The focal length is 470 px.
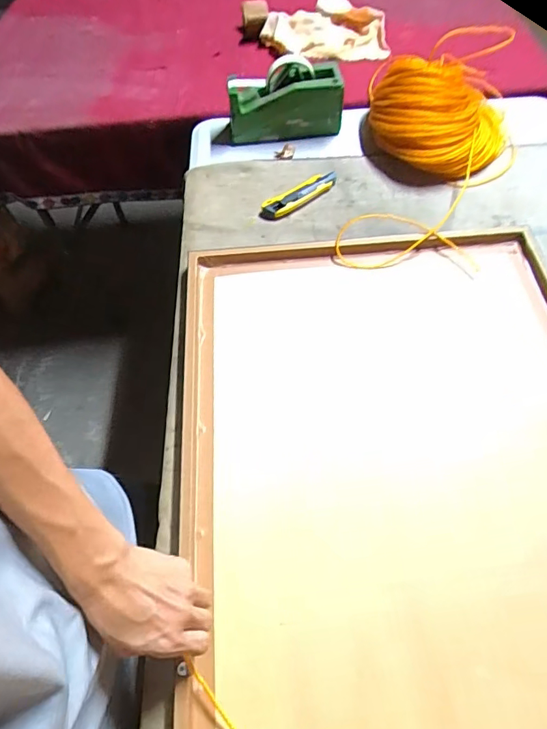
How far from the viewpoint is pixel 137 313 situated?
197.1 cm

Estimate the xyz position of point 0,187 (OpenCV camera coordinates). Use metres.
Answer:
(-0.612, -0.399, 1.054)

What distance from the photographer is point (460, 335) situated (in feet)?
2.254

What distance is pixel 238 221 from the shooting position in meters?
0.781

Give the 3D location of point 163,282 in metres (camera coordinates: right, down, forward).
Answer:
(-0.442, -0.332, 1.891)

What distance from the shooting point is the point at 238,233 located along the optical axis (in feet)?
2.553

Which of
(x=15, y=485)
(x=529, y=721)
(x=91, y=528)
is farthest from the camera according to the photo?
(x=529, y=721)

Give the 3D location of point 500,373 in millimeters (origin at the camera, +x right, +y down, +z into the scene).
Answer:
(326, 14, 675)

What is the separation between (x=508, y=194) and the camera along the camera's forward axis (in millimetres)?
770

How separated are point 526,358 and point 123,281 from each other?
5.229 ft

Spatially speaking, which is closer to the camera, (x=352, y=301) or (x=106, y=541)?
(x=106, y=541)

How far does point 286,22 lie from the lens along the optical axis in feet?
3.310

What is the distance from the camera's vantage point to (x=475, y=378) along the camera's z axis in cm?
67.1

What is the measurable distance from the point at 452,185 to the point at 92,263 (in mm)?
1461

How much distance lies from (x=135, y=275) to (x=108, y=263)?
109 millimetres

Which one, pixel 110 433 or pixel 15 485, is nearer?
pixel 15 485

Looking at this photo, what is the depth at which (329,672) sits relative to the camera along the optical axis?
461 mm

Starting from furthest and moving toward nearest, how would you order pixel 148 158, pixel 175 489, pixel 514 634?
pixel 148 158
pixel 175 489
pixel 514 634

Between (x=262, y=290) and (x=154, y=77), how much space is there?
695mm

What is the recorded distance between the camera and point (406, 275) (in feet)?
2.282

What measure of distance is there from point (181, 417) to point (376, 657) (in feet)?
1.112

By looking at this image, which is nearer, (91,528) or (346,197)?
(91,528)

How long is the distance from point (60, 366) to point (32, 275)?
479 mm
